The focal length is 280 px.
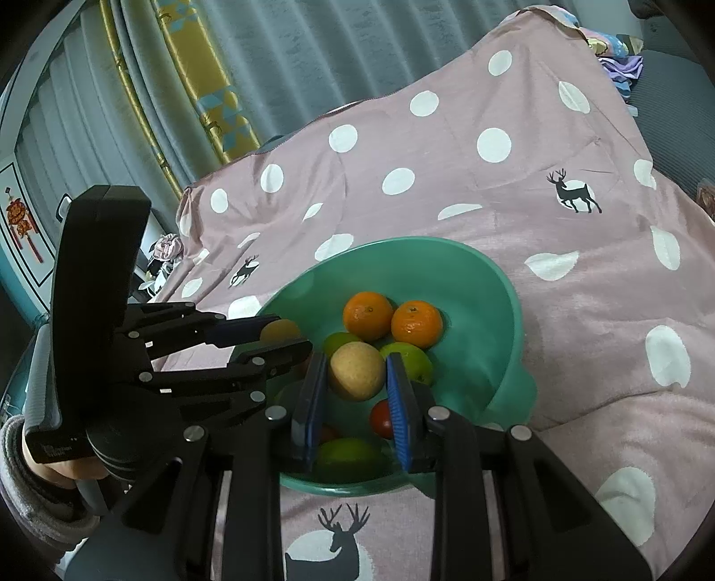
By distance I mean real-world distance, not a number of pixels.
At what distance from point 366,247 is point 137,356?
20.3 cm

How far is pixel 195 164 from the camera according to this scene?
0.950m

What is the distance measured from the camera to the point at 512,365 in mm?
106

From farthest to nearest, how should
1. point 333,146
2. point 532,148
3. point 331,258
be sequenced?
point 333,146, point 532,148, point 331,258

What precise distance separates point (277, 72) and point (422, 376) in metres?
1.123

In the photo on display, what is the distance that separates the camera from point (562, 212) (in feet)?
0.964

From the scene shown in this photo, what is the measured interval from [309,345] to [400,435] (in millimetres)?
107

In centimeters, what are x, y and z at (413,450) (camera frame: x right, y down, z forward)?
(1.5, 4.4, 6.6)

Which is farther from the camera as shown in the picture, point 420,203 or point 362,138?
point 362,138

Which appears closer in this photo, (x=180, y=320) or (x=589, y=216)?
(x=180, y=320)

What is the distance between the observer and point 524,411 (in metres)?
0.094

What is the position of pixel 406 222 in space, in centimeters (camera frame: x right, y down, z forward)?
(7.2, -10.7, 40.8)

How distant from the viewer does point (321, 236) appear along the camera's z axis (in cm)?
48.1

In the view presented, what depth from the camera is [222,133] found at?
89.0 centimetres

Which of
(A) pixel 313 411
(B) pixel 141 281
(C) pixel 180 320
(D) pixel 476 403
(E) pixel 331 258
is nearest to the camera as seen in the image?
(A) pixel 313 411

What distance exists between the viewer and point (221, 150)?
0.922 metres

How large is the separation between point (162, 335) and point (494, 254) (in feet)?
1.024

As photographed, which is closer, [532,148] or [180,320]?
[180,320]

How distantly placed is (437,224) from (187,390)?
35.4 cm

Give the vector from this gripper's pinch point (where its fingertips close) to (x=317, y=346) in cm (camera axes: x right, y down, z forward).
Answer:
(-4.2, 1.6, 13.1)

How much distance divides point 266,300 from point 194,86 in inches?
42.82

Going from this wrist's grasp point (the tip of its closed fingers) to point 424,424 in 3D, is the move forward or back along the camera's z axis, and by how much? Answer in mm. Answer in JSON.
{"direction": "back", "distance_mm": 54}

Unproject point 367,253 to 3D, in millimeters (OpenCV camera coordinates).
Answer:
(7, -36, 251)

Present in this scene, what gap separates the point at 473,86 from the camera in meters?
0.400

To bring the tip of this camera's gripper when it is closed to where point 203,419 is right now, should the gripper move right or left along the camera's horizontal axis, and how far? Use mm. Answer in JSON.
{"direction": "left", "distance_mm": 66}

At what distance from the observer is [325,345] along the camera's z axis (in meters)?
0.237

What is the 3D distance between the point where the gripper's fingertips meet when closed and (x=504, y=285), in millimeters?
93
